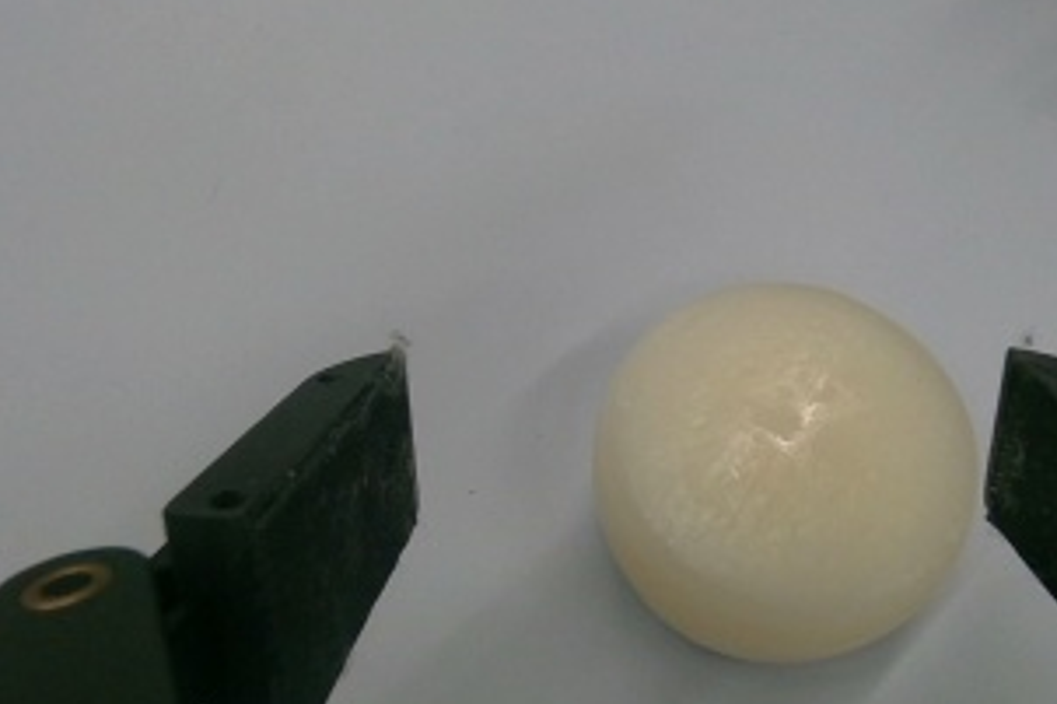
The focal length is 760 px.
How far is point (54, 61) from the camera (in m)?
0.226
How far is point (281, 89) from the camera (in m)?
0.219
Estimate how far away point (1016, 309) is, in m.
0.178
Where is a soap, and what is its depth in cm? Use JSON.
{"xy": [785, 457], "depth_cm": 12.2}
